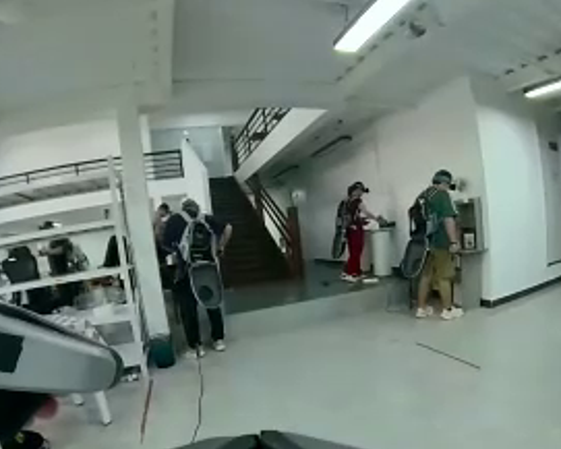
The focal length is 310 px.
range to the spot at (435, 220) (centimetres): 313
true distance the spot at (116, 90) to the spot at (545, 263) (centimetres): 555
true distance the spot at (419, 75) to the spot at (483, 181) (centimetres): 142
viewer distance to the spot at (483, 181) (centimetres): 330
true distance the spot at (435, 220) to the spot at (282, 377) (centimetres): 221
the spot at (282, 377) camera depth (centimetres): 224
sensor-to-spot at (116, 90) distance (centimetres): 301
